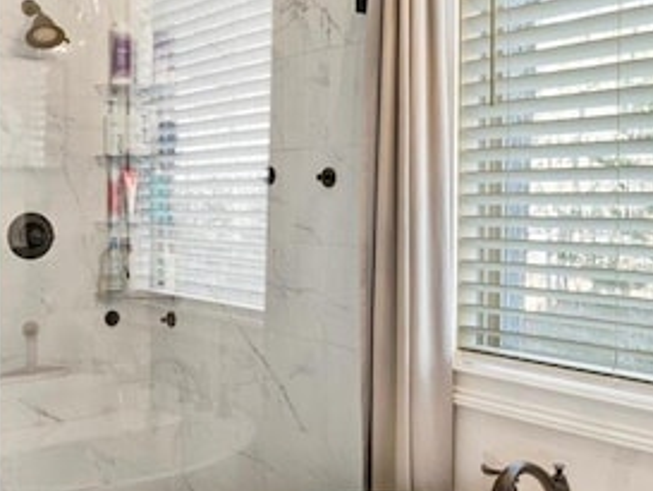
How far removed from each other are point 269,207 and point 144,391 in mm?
577

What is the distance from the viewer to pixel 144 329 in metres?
2.16

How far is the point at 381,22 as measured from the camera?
2.07 m

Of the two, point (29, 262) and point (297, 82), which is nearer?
point (29, 262)

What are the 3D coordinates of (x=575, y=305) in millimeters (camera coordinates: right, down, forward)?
(542, 129, 1875)

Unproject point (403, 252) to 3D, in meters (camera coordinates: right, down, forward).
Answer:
(0.18, 0.02, 2.02)

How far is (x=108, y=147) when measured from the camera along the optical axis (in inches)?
80.1

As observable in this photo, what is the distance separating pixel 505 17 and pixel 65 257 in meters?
1.17

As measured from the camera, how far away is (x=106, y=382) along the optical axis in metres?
2.15

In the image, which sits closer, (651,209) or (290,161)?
(651,209)

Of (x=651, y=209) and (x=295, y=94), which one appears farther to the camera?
(x=295, y=94)

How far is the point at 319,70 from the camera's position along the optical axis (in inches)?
87.6

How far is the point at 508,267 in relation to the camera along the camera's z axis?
1982 mm

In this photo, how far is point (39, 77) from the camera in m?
1.85

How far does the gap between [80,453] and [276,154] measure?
90 centimetres

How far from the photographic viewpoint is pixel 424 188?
1.99m

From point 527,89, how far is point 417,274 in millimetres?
491

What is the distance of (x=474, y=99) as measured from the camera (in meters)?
2.03

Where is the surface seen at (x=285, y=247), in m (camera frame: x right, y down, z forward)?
(-0.11, 0.01, 2.24)

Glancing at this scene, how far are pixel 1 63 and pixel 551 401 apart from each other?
4.58 feet

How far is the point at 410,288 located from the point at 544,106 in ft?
1.69
